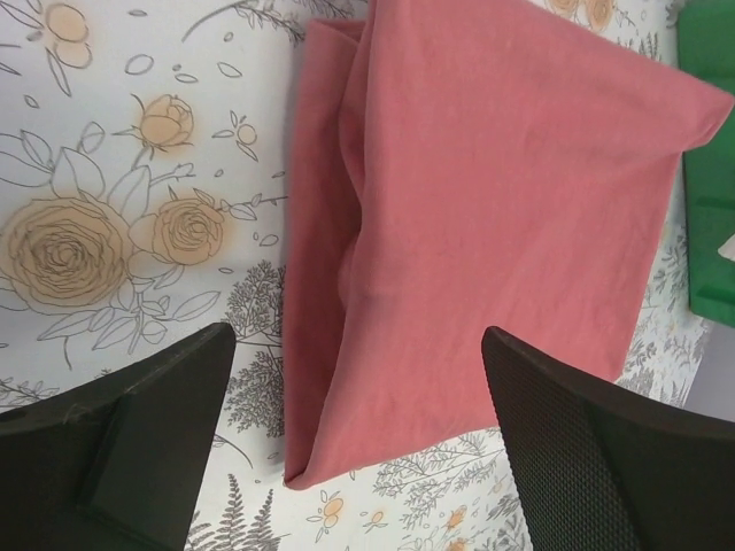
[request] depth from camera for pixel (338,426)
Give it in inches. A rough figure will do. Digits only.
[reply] 7
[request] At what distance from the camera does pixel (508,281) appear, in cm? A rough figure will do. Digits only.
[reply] 24
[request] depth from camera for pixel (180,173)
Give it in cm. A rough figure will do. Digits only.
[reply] 16
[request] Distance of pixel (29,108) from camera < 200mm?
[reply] yes
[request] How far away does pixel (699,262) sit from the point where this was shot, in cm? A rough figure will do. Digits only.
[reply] 46
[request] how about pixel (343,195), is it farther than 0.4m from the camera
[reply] no
